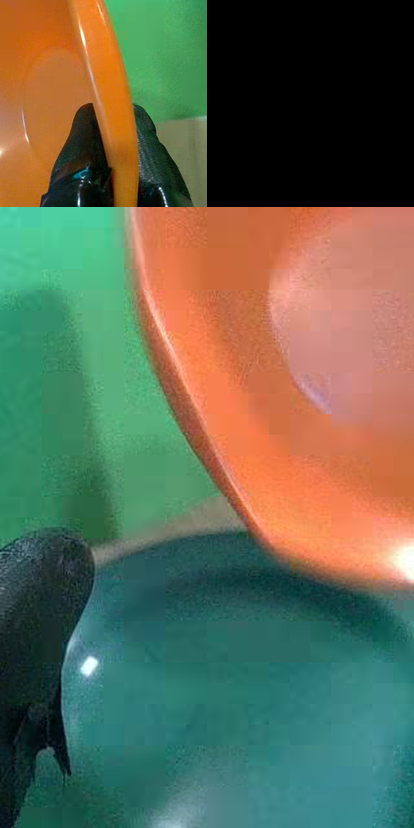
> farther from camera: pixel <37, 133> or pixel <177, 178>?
pixel <37, 133>
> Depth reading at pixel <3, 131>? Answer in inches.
7.1 in
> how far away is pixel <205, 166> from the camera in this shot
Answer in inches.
12.9 in
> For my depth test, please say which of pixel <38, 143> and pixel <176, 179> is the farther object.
pixel <38, 143>
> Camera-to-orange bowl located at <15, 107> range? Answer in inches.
6.7 in
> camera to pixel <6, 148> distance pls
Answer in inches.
7.1 in
